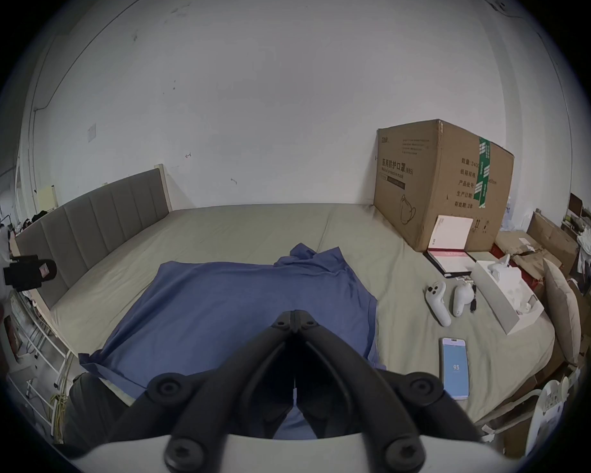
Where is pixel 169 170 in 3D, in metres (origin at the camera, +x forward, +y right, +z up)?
(1.093, -0.939, 0.494)

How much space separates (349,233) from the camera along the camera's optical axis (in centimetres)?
74.7

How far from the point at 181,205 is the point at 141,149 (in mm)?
617

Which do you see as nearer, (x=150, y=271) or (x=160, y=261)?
(x=150, y=271)

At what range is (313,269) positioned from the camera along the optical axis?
511 millimetres

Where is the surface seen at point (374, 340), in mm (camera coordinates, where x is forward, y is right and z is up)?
(309, 160, -208)

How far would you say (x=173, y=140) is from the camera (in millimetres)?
994

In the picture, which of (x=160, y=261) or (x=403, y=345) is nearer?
(x=403, y=345)

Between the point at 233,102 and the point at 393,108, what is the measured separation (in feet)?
3.252

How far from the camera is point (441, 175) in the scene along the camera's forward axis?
468 mm

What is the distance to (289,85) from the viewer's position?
83.9cm

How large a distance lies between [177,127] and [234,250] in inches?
41.49

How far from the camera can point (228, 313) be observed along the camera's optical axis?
0.385 meters

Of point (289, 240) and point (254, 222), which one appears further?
point (254, 222)

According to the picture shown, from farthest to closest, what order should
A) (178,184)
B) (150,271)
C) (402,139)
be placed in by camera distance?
(178,184)
(402,139)
(150,271)

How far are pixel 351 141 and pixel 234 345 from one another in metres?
1.131

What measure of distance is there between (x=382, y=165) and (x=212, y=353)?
1130 millimetres

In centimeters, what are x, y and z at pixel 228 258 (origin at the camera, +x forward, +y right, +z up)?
(59.7, -23.0, -7.6)

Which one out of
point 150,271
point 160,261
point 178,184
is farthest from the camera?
point 178,184

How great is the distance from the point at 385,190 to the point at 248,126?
0.893 metres

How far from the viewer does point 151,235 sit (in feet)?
2.622

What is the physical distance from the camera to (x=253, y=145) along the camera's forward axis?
3.347 feet

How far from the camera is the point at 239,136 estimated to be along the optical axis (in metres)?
0.994
